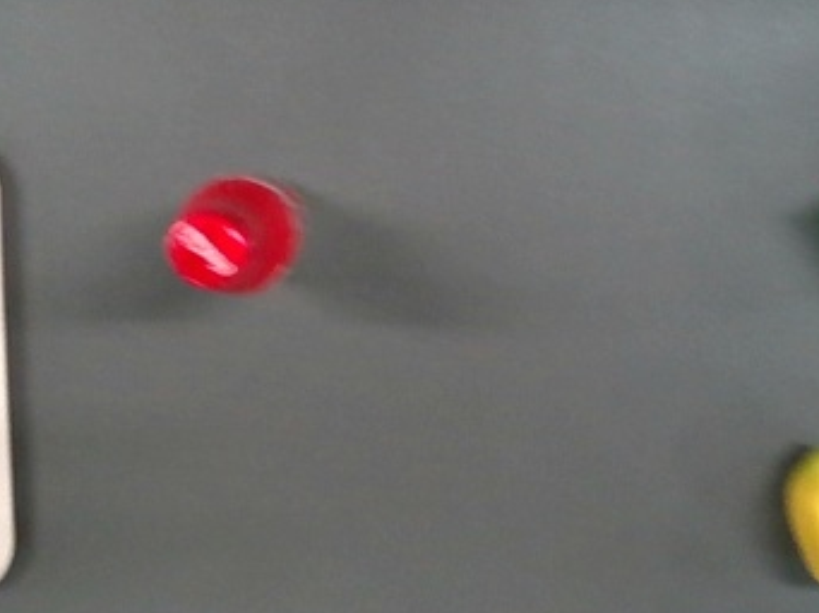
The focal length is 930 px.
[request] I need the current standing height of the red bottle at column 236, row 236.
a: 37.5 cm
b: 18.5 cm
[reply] b
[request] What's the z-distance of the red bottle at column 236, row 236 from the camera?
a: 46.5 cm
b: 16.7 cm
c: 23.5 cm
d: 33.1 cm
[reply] d
